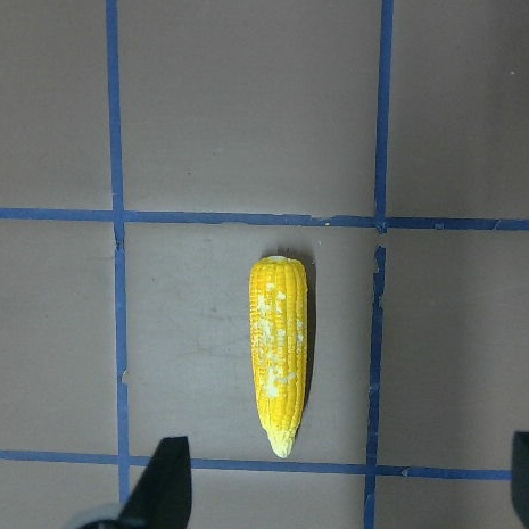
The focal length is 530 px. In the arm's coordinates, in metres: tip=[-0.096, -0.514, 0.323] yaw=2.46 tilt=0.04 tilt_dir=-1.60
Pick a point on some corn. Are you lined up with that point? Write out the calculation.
Corn: at (278, 287)
Where the gripper would land: (330, 284)
Error right in the picture: about -0.049 m
Error up in the picture: about 0.005 m
Picture right, in the arm's axes = (cos(yaw), sin(yaw)) = (cos(2.46), sin(2.46)) = (-0.777, 0.630)
Picture up, in the arm's axes = (-sin(yaw), cos(yaw)) = (-0.630, -0.777)
Move = error right * picture right + error up * picture up = -0.049 * (-0.777, 0.630) + 0.005 * (-0.630, -0.777) = (0.035, -0.035) m
New position = tip + move = (-0.096, -0.514) + (0.035, -0.035) = (-0.061, -0.549) m
Distance to move = sqrt(0.035^2 + (-0.035)^2) = 0.049 m
Lined up (within 0.02 m)? 0.049 >= 0.02, so no
